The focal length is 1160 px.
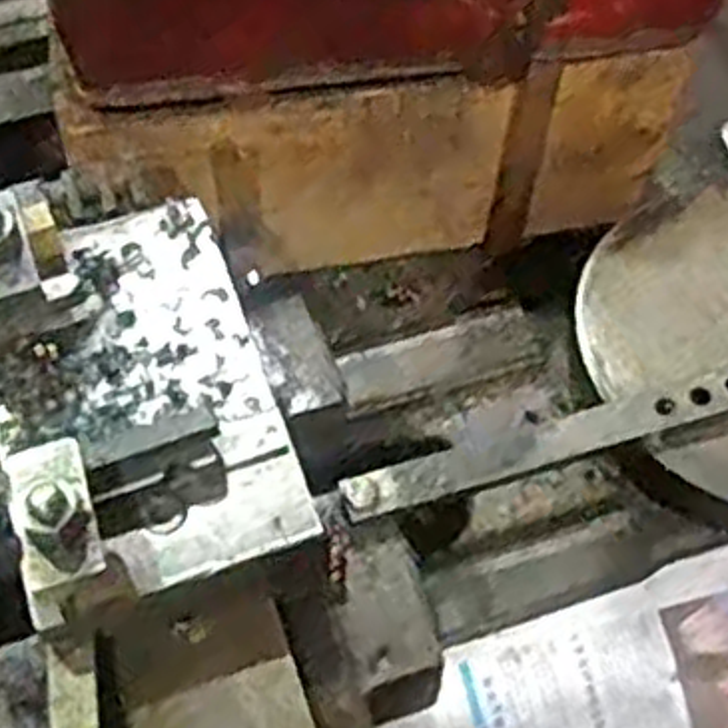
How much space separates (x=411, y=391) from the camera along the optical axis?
58.0cm

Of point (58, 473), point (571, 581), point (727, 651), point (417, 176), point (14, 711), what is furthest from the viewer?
point (417, 176)

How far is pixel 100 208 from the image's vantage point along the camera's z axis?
0.565 metres

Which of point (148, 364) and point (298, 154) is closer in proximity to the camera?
point (148, 364)

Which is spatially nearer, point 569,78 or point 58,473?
point 58,473

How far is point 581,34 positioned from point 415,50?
0.089 meters

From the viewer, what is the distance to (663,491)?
550 mm

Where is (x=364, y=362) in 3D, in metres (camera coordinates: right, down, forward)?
(0.000, -0.002, 0.574)

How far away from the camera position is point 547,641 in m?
0.599

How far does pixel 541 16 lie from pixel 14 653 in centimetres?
39.8

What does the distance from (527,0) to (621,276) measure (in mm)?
148

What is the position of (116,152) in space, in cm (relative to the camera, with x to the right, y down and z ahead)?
(-13.4, -11.5, 62.1)

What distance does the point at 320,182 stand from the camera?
2.229 feet

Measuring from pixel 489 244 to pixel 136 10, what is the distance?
11.66 inches

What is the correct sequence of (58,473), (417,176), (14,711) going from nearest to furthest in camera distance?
(58,473)
(14,711)
(417,176)

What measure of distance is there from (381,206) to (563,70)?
14.0 centimetres

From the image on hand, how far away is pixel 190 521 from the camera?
45.3 cm

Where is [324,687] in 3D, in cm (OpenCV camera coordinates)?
(-1.6, 12.9, 47.2)

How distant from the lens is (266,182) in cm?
67.0

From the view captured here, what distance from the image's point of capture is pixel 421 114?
65.0 centimetres

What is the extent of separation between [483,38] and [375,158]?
0.333 feet

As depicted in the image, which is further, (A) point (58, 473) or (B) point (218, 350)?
(B) point (218, 350)

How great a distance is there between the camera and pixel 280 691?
1.488 ft
